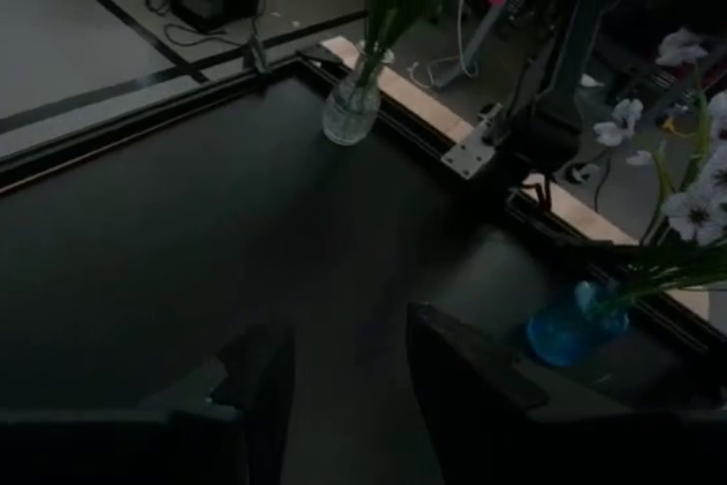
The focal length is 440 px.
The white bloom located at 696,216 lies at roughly 26.4 cm from the camera.
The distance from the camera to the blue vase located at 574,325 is 46.1 cm.
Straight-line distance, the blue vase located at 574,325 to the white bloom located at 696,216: 22.6 cm.
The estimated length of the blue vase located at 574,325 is 9.1 cm.
